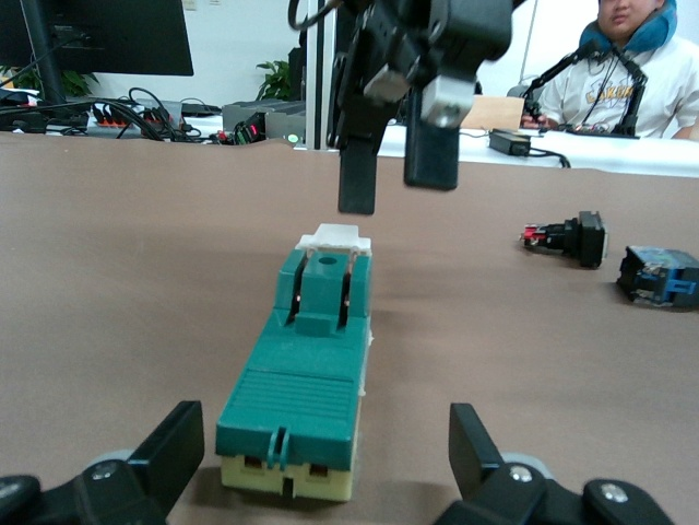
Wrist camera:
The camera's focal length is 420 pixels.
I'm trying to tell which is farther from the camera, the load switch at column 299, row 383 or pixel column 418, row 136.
pixel column 418, row 136
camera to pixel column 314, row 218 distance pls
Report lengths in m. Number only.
0.400
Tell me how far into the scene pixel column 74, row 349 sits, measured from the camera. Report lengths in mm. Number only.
203
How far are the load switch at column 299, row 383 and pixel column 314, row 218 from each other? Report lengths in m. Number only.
0.267
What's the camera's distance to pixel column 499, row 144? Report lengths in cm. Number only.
94.5
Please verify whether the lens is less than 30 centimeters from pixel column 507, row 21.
Yes
